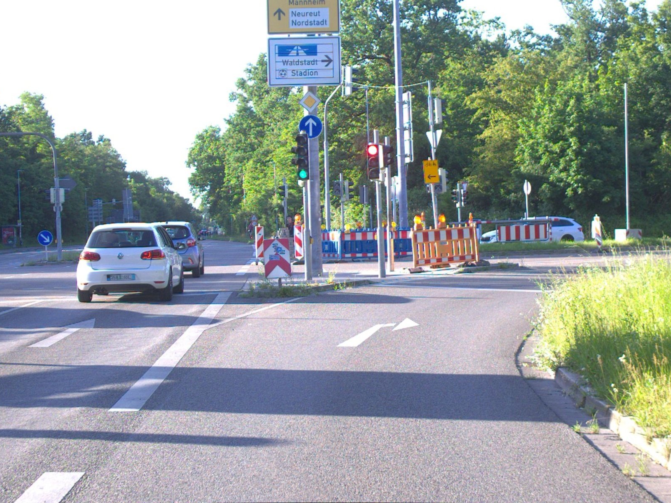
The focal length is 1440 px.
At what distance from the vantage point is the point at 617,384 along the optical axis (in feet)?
37.4

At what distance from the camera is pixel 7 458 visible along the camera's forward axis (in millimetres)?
9544

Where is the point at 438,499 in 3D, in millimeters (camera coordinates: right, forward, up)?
(569, 7913, -1355)

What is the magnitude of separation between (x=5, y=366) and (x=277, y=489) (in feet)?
25.7

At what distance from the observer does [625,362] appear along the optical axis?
1160 centimetres

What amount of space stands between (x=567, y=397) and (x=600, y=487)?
458cm

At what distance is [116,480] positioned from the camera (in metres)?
8.59

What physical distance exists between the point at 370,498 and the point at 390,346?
9770 mm

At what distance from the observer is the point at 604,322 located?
45.0ft

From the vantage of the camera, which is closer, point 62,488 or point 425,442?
point 62,488

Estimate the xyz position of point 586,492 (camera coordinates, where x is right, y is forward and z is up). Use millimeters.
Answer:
(1417, 8145, -1356)

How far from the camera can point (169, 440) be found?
10265 millimetres

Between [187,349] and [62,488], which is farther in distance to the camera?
[187,349]

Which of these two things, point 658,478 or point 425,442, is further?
point 425,442

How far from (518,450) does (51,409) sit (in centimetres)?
431

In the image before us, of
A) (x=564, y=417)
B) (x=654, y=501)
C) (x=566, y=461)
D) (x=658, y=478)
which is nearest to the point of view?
(x=654, y=501)

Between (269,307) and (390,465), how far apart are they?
16.0 meters

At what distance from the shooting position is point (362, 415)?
1143 cm

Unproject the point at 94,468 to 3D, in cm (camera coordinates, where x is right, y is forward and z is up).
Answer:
(-151, 903, -136)

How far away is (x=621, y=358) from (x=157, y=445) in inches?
171

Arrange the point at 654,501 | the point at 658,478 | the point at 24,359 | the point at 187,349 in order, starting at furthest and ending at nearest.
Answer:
the point at 187,349 → the point at 24,359 → the point at 658,478 → the point at 654,501

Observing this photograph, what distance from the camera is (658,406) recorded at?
1011cm

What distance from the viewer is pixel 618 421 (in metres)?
10.8
